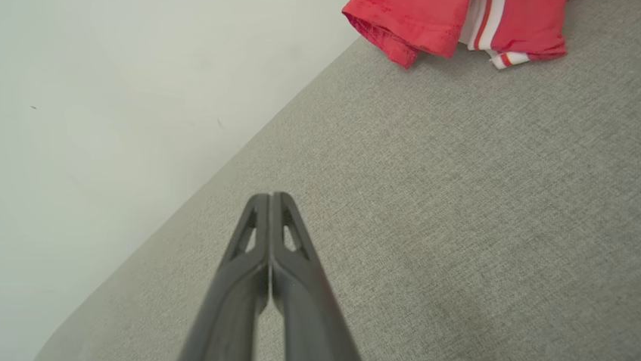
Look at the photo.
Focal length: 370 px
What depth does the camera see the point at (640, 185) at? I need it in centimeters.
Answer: approx. 16.3 cm
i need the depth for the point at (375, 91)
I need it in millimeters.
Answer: approx. 339 mm
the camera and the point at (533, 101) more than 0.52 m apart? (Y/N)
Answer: N
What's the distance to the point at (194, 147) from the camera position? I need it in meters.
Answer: approx. 0.652 m
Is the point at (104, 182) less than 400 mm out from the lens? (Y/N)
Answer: N
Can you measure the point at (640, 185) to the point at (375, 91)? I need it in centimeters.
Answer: approx. 21.0 cm
